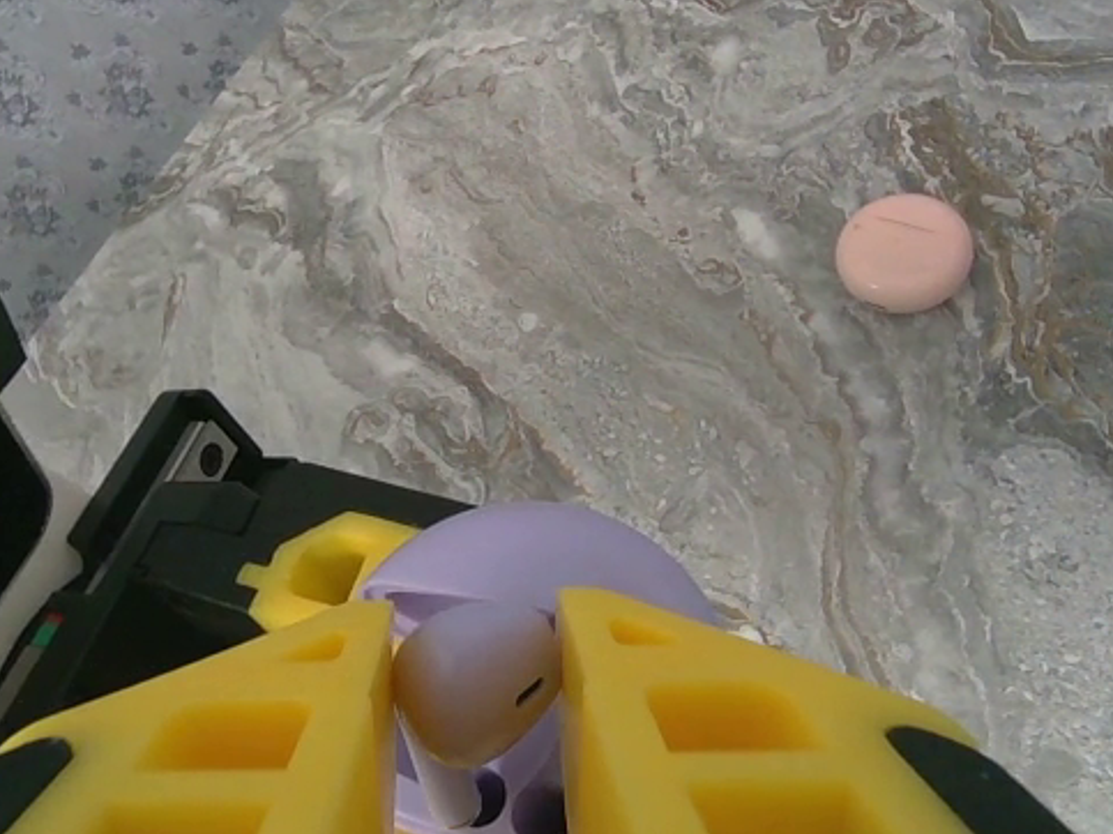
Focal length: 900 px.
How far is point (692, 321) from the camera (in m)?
0.399
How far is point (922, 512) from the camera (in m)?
0.319
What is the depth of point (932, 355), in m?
0.343
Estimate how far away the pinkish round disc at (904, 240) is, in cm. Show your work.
True size: about 4.7 cm
Opposite edges: (904, 194), (904, 312)
Size in pixels = 312 - 194 = 118 px
Depth = focal length * true size / size in pixels = 900 * 4.7 / 118 = 35.8 cm
